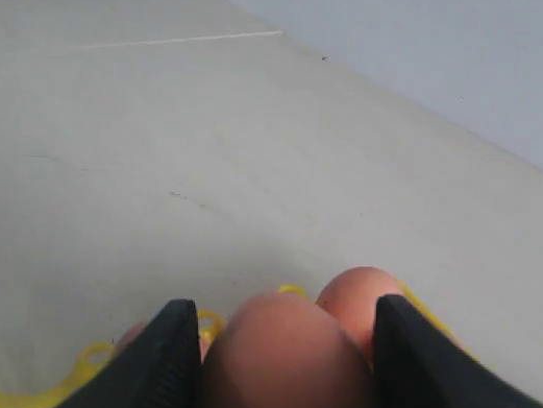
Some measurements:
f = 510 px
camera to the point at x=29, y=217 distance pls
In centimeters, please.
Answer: 37.2 centimeters
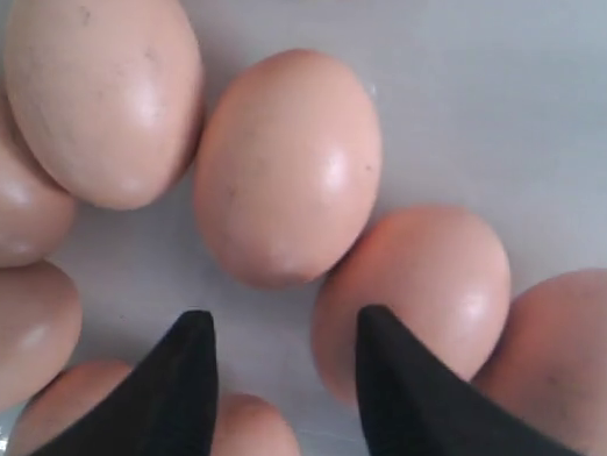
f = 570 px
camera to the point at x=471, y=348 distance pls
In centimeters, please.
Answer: 12.9 centimeters
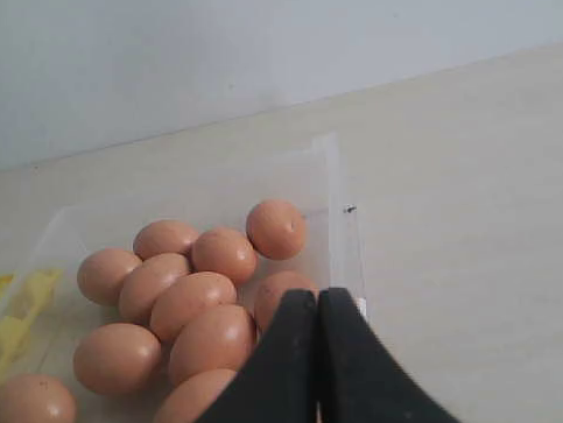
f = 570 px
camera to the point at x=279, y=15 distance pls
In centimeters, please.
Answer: 64.7 centimeters
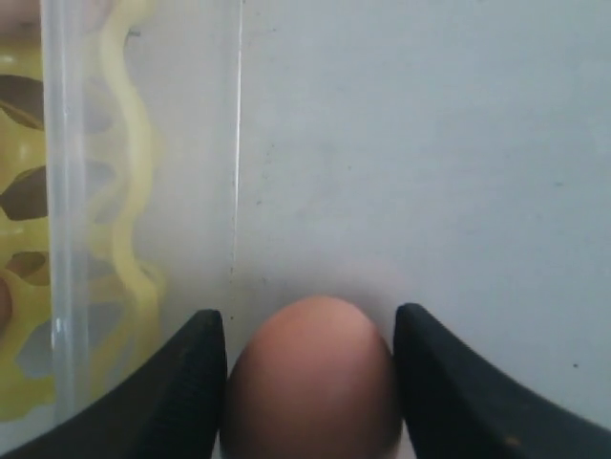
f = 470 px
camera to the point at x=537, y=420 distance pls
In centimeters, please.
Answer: 6.8 centimeters
